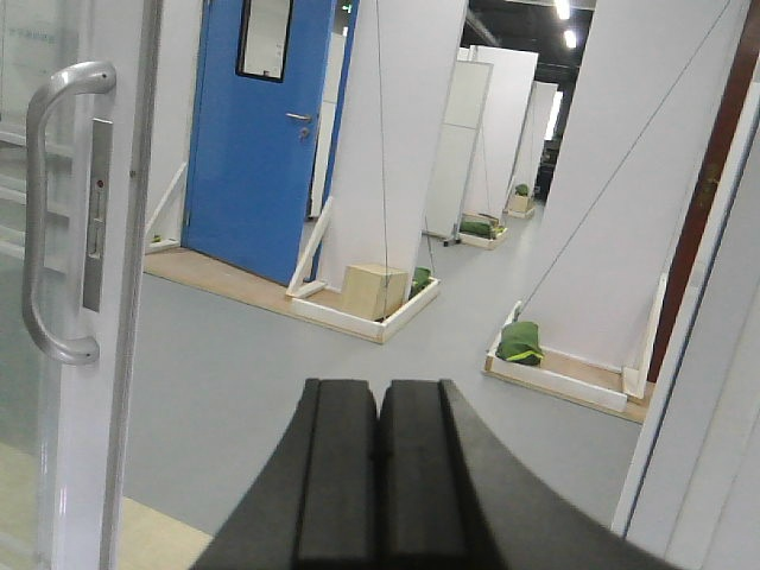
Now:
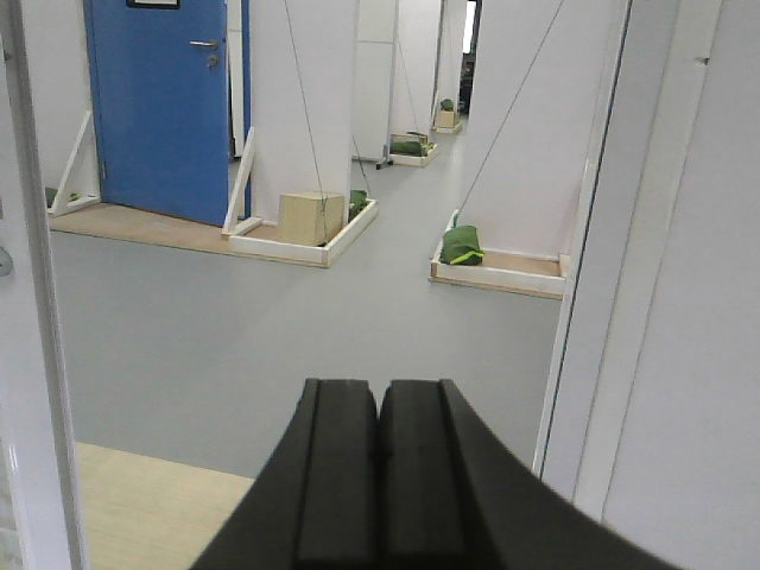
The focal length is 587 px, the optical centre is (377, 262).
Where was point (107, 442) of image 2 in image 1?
[144, 498]
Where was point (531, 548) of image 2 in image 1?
on the gripper
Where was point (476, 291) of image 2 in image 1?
[530, 393]
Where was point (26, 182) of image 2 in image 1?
[126, 285]
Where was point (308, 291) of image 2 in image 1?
[359, 366]
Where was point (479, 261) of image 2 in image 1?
[537, 363]
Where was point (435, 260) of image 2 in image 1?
[491, 353]
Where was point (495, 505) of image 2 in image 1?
on the gripper
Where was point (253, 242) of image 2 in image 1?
[314, 308]
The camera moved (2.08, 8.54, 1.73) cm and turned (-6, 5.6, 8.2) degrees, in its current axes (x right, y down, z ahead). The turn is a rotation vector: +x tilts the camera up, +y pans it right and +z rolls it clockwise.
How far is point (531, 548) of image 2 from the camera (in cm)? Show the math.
In image 1: it moves with the camera, so can't triangulate
Depth ≈ 6.6 cm
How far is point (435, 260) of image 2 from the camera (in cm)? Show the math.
In image 1: (491, 353)
Lens distortion: small
With the camera's turn undone = (491, 353) rotated by (6, -5.6, -8.2) degrees = (439, 277)
Shift in y = 277 − 260 = 17 px
Pixels from centre = 277 − 262 = 15 px
Depth = (focal length × move down − pixels from centre × move ahead) ÷ shift = (587 × 8.54 − 15 × 1.73) ÷ 17 = (5012.98 − 25.95) ÷ 17 = 4987.03 ÷ 17 = 293.4 cm
